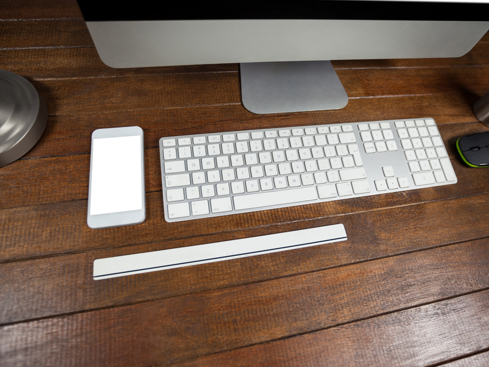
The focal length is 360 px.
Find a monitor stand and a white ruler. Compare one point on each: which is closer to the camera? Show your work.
Monitor stand: pixel (291, 87), depth ≈ 59.0 cm
White ruler: pixel (215, 251), depth ≈ 46.4 cm
Depths: 46.4 < 59.0
Closer: white ruler
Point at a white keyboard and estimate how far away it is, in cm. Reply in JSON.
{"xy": [297, 165], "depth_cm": 51.8}
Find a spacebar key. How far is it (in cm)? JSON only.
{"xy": [274, 198], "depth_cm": 49.6}
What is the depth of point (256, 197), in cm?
49.0
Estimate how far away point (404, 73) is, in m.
0.666
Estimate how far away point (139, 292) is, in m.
0.436
